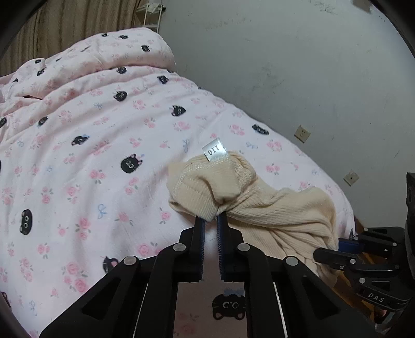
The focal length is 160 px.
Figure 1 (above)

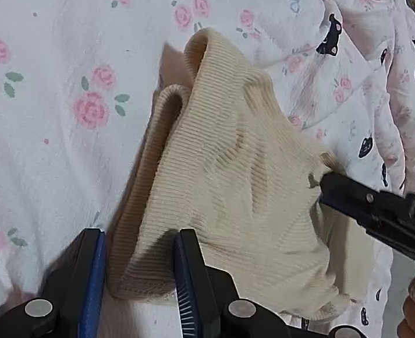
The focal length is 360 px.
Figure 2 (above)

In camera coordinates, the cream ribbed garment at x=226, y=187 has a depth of 157 millimetres.
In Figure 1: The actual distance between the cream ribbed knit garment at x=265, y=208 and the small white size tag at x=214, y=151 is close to 64 millimetres.
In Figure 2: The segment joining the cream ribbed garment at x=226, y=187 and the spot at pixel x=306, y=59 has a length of 137 millimetres.
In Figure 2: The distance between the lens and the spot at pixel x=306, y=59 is 242 millimetres.
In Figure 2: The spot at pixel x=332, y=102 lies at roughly 263 millimetres from the camera.
